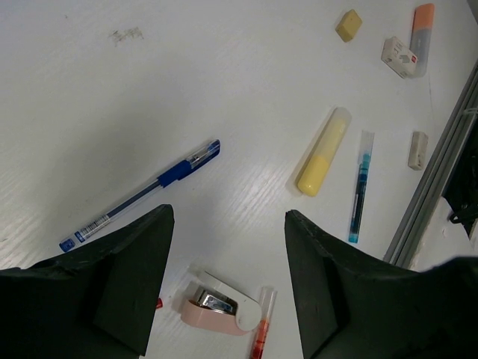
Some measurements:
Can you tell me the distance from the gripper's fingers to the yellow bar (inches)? Around 7.9 in
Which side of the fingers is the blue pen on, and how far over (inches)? 2.8 in left
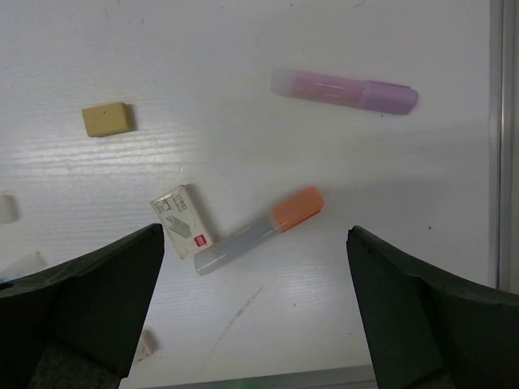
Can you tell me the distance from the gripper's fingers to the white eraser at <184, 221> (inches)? Around 4.8 in
